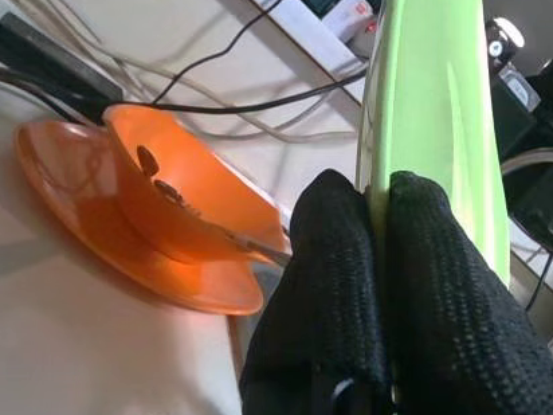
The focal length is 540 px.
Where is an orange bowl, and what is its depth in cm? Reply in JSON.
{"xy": [156, 195], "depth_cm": 36.6}
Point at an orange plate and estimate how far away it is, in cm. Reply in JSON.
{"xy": [67, 159], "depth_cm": 41.4}
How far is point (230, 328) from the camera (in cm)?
42.0
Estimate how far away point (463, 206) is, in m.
0.208
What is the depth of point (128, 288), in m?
0.356
